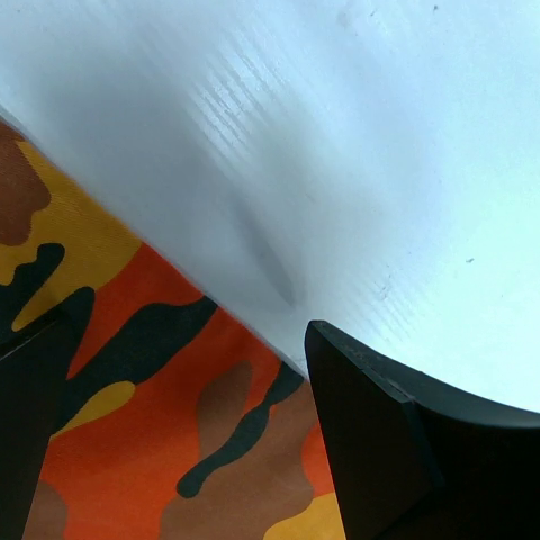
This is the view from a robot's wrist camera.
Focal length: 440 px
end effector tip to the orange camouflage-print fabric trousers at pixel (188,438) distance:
0.055 m
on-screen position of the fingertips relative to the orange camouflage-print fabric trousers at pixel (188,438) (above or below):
above
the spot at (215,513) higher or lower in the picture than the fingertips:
lower
